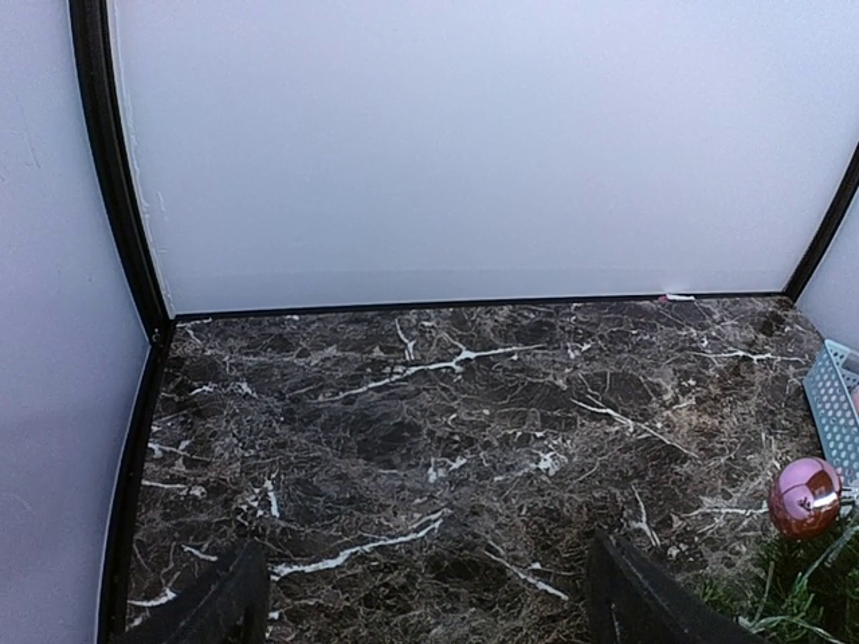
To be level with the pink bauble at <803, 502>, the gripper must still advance 0.057 meters.
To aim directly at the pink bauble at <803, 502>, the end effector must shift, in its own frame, down.
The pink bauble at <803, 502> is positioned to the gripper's right.
